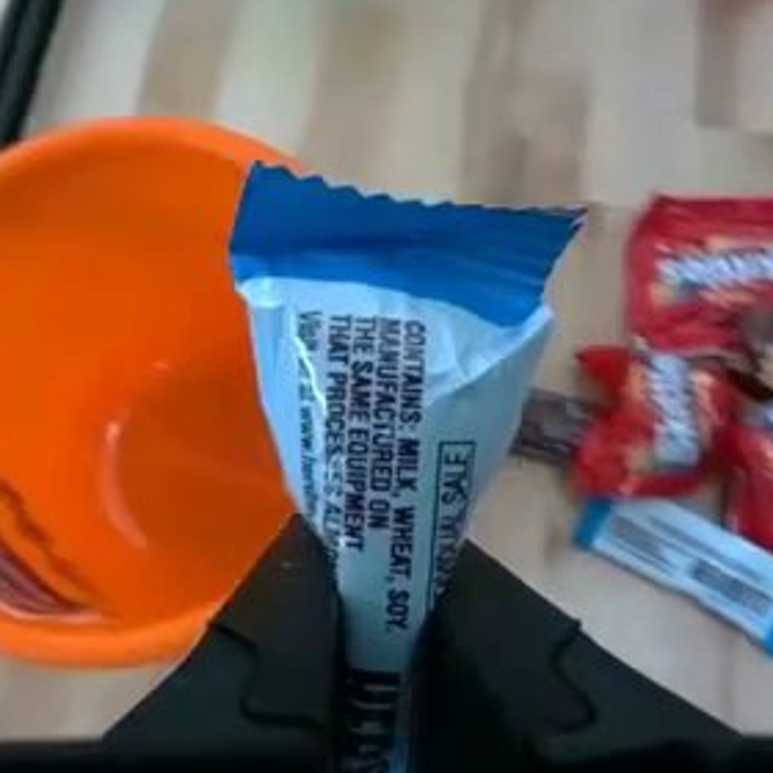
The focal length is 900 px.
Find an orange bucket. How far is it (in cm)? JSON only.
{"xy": [73, 503], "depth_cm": 35.9}
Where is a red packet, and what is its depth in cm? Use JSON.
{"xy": [724, 252], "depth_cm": 37.6}
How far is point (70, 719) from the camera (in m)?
0.366
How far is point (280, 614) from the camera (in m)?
0.077
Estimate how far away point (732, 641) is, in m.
0.343
